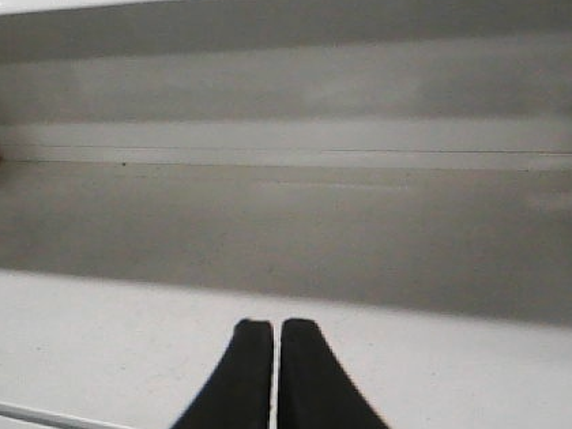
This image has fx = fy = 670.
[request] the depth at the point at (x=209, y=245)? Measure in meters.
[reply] About 0.597 m.
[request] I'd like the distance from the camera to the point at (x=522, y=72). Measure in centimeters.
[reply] Maybe 56.1 cm.
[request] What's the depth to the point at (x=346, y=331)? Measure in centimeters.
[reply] Around 46.8 cm.
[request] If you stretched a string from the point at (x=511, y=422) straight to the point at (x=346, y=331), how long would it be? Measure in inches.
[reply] roughly 4.9 in
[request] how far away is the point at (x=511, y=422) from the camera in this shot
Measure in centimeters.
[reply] Approximately 38.2 cm.
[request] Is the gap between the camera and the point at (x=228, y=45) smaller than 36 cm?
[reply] no
